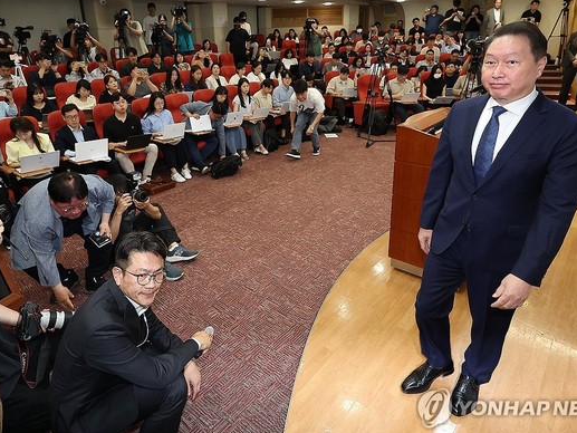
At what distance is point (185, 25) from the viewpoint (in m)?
9.85

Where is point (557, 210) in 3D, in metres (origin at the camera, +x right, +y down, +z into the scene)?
(0.87, -0.02, 1.38)

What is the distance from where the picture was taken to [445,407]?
199cm

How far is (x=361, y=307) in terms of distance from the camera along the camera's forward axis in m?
2.73

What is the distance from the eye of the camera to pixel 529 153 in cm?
141

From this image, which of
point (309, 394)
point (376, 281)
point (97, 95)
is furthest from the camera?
point (97, 95)

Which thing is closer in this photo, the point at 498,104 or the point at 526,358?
the point at 498,104

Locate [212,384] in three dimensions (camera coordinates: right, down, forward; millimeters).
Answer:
(-384, 850, 2176)

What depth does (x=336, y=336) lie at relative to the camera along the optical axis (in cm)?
247

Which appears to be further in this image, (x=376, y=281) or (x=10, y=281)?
(x=376, y=281)

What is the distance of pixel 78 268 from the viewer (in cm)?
326

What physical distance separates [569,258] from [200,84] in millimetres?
5375

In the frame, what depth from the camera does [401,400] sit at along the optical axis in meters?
2.05

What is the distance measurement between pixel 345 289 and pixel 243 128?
12.0 feet

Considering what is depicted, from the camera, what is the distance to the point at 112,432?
1592mm

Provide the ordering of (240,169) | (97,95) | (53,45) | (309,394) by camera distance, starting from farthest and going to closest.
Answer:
1. (53,45)
2. (97,95)
3. (240,169)
4. (309,394)

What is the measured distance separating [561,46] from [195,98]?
9505 mm

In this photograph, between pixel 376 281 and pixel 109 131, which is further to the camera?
pixel 109 131

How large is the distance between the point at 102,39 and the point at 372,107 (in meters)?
8.85

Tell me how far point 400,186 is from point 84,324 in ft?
6.88

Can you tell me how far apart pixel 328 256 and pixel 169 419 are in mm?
1932

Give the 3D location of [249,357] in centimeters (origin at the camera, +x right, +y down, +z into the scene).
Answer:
(-21, 77, 235)

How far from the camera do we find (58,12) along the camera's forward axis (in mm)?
11383
